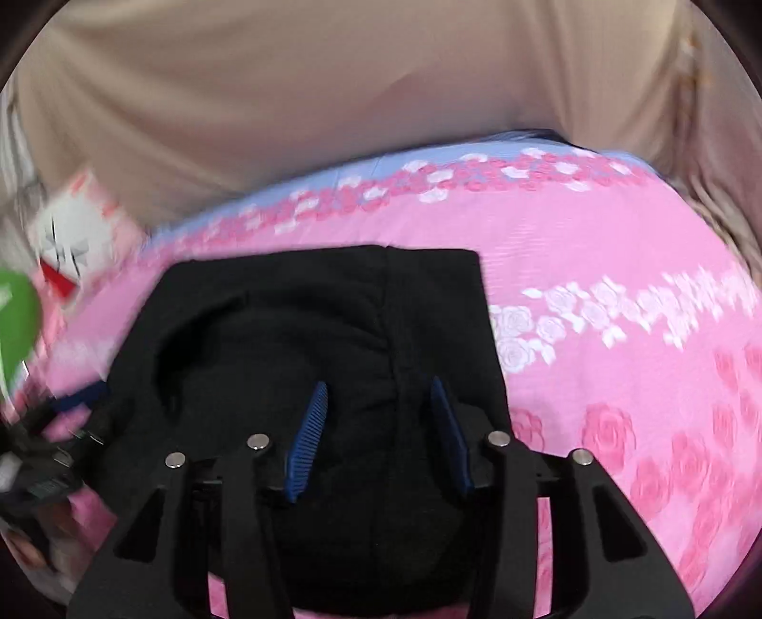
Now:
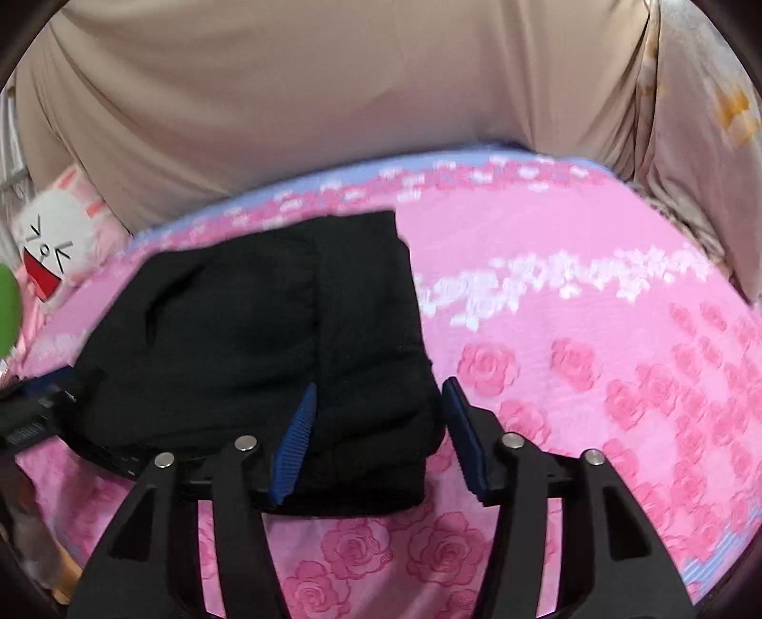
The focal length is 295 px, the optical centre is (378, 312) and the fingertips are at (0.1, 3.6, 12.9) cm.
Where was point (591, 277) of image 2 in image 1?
[637, 314]
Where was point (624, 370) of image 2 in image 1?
[659, 443]
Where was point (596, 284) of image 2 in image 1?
[642, 323]
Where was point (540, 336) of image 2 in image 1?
[576, 401]
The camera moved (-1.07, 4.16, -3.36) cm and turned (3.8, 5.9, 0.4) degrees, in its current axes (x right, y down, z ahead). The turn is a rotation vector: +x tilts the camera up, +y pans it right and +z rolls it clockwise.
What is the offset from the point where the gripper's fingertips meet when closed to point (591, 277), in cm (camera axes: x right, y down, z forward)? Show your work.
Same point in image 1: (637, 314)
Lens distortion: too large to triangulate
Depth by eye ≈ 20.7 cm
Right of the camera ≈ 18.5 cm
Down from the camera ≈ -3.0 cm
From the fingertips = (right, down, depth) − fingertips = (18.5, -3.0, 20.7) − (0.1, 3.6, 12.9) = (18.4, -6.6, 7.8) cm
Between the fingers? no
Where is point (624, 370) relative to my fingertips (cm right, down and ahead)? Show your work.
Same point in image 1: (659, 443)
Lens distortion: too large to triangulate
Depth by eye ≈ 14.0 cm
Right of the camera ≈ 16.1 cm
Down from the camera ≈ 3.8 cm
From the fingertips = (right, down, depth) − fingertips = (16.1, 3.8, 14.0) − (0.1, 3.6, 12.9) = (16.0, 0.2, 1.1) cm
Between the fingers? no
